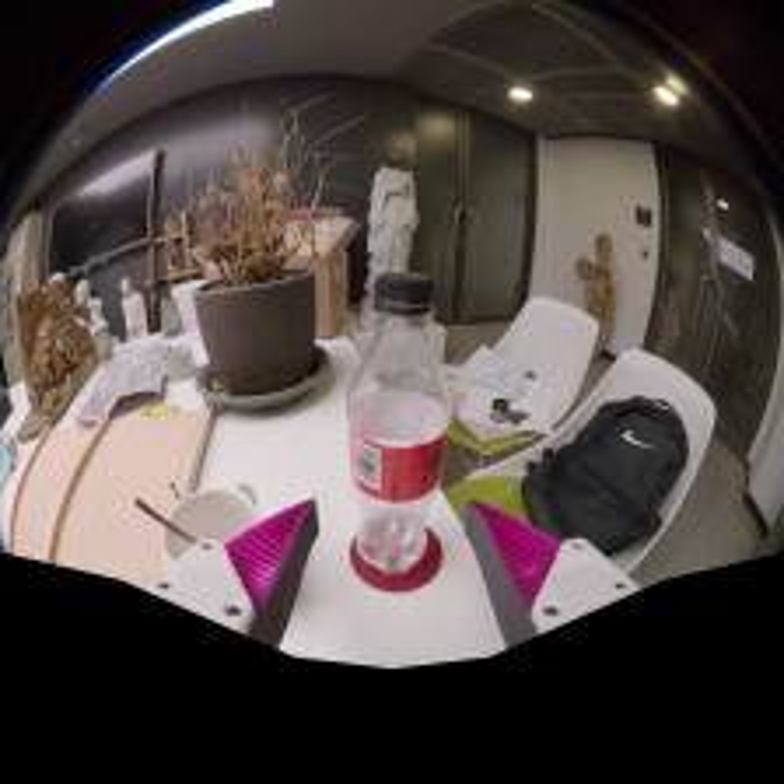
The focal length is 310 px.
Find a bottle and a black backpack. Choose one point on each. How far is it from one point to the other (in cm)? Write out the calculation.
Bottle: at (397, 404), depth ≈ 14.1 cm
Black backpack: at (607, 484), depth ≈ 51.6 cm
Gap in the image plane ≈ 50.0 cm
Depth gap = 51.6 - 14.1 = 37.5 cm
Straight-line distance = sqrt(gap in the image plane^2 + depth gap^2) = sqrt(50.0^2 + 37.5^2) = 62.5 cm
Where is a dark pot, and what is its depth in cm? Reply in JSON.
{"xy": [260, 337], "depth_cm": 42.9}
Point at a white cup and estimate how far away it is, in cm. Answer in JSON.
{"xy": [218, 516], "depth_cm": 22.1}
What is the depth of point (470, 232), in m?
2.87
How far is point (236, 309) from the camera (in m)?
0.39
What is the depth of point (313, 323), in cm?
50.9
